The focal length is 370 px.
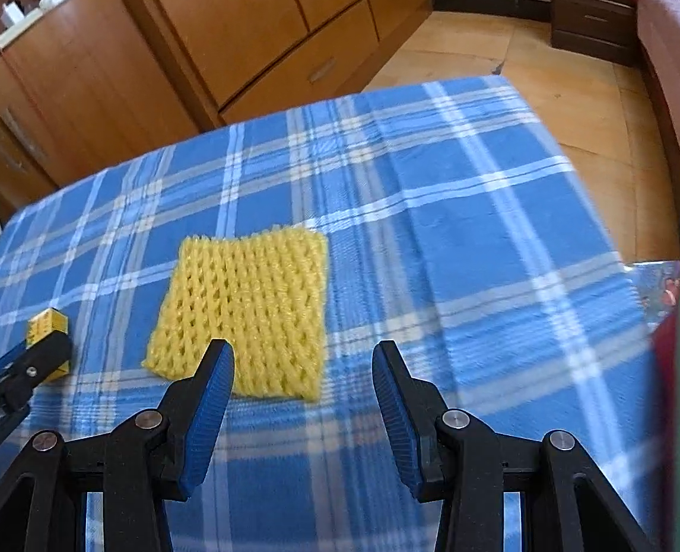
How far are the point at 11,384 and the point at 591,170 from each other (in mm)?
1173

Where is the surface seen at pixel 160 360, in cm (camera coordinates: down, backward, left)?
(3.9, -14.9, 8.0)

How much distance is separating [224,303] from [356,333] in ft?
0.195

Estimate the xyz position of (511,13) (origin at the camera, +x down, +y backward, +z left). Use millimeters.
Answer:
(-1328, -1387, -933)

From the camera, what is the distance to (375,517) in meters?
0.109

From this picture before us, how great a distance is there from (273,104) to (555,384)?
92.3 cm

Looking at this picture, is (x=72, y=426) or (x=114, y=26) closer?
(x=72, y=426)

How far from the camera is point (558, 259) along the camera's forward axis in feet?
0.472

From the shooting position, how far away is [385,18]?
1190 millimetres

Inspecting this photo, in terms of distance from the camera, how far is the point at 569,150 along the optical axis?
2.904 feet

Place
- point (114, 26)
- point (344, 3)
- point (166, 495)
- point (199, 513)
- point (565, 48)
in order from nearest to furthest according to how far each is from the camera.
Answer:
1. point (166, 495)
2. point (199, 513)
3. point (114, 26)
4. point (344, 3)
5. point (565, 48)

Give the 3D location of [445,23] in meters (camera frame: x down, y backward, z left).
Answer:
(-1.258, -1.481, -0.568)

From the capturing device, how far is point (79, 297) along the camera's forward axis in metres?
0.206

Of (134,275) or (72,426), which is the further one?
(134,275)

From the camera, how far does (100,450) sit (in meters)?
0.067

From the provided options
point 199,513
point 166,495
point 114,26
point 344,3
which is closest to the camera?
point 166,495

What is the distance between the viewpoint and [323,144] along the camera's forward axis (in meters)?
0.226

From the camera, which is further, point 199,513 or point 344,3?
point 344,3

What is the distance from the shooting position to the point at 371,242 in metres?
0.174

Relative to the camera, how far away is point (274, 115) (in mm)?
261

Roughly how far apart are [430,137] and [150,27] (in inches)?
26.55

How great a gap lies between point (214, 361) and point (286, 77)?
948 millimetres

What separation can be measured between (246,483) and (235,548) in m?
0.029
